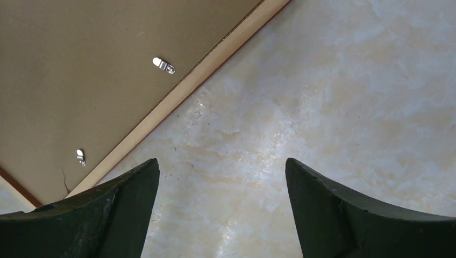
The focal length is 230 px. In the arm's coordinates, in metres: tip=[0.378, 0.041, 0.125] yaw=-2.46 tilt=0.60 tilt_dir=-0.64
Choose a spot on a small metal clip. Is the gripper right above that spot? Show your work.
Small metal clip: at (158, 62)
Spot straight below the gripper: (239, 121)
Error right in the picture ≈ -0.085 m
Error up in the picture ≈ 0.061 m
Picture right, in the arm's axes = (cos(yaw), sin(yaw)) = (cos(-2.46), sin(-2.46)) = (-0.777, -0.630)
Picture up, in the arm's axes = (-sin(yaw), cos(yaw)) = (0.630, -0.777)
Move = error right × picture right + error up × picture up = -0.085 × (-0.777, -0.630) + 0.061 × (0.630, -0.777) = (0.104, 0.006) m
New position = tip + move = (0.378, 0.041) + (0.104, 0.006) = (0.482, 0.047) m
Length of the move = √(0.104² + 0.006²) = 0.104 m
Lined up (within 0.02 m)? 0.104 ≥ 0.02, so no
